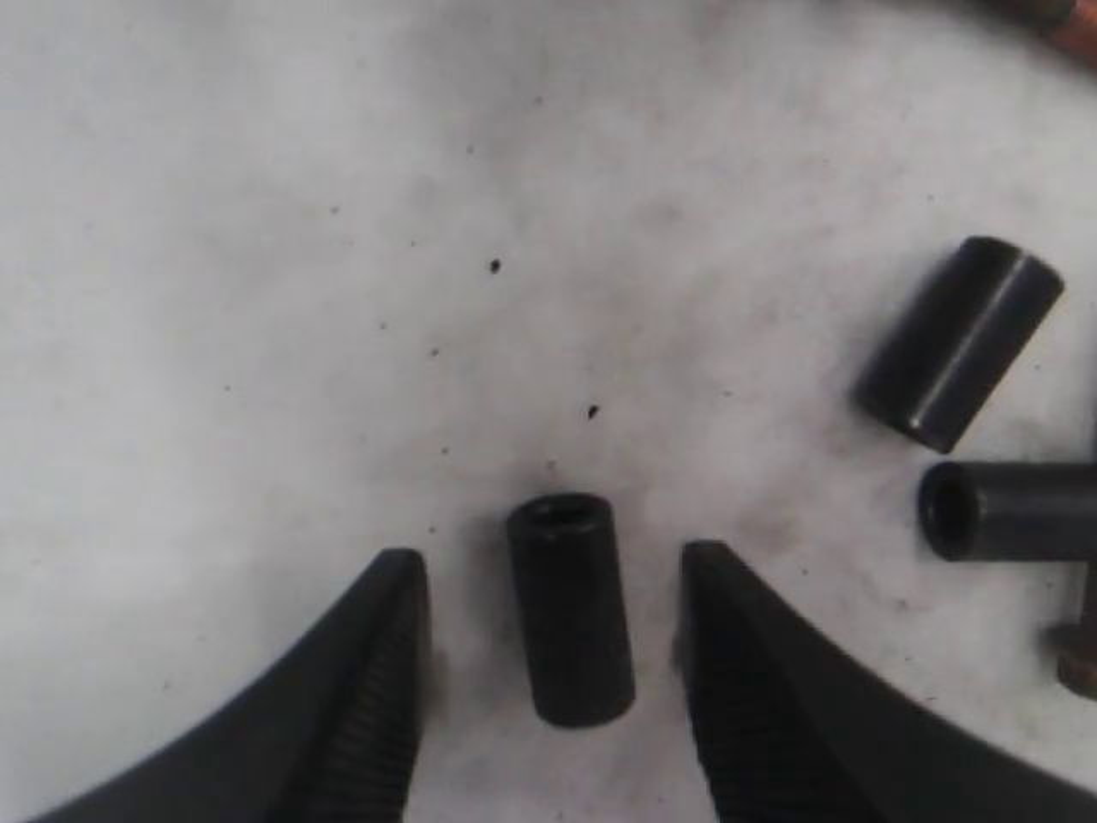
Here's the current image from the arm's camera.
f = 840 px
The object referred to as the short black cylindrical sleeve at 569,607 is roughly 4 centimeters long.
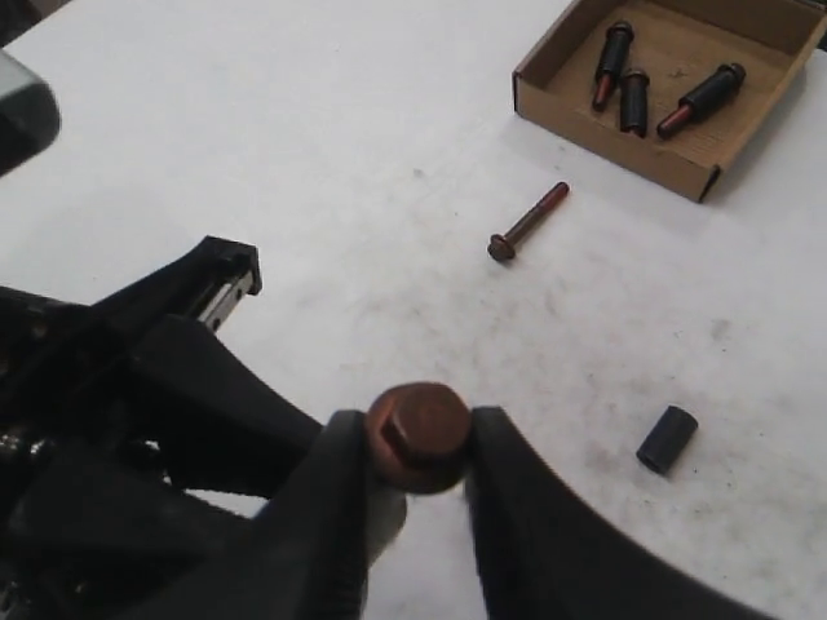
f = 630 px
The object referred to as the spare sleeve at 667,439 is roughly 4 centimeters long.
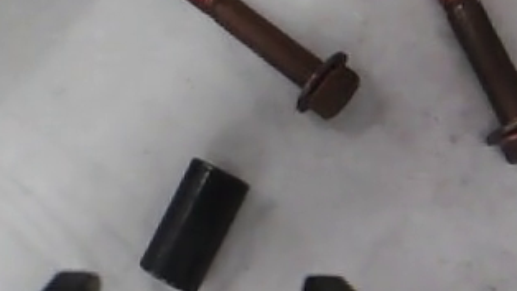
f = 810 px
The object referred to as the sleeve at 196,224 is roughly 3 centimeters long.
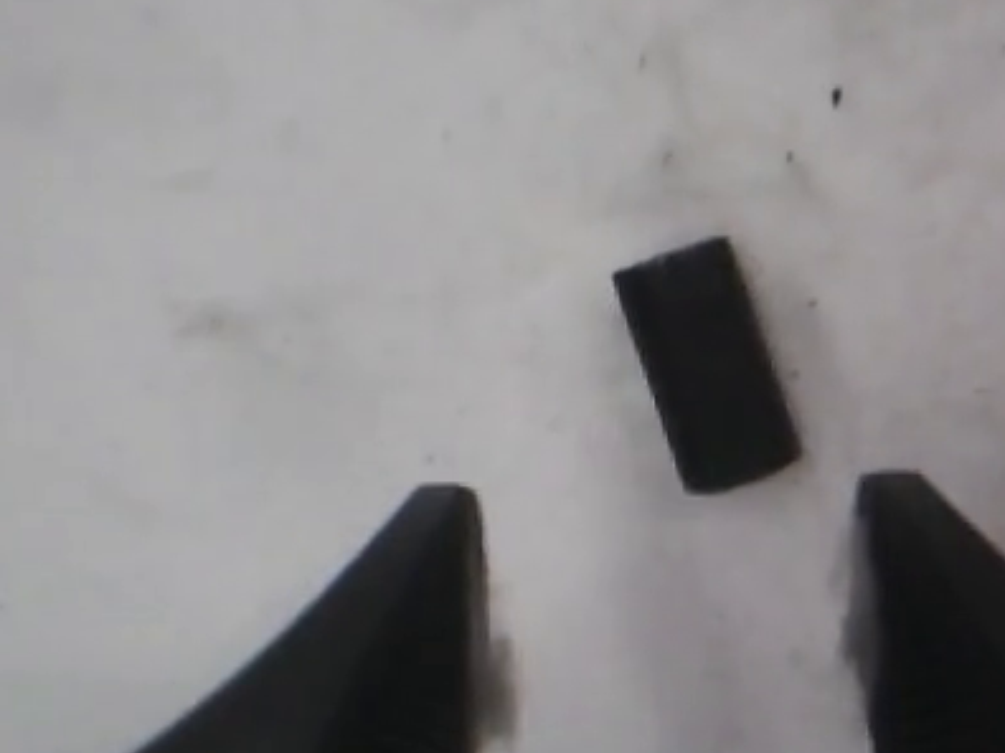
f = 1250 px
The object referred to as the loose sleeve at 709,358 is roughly 3 centimeters long.
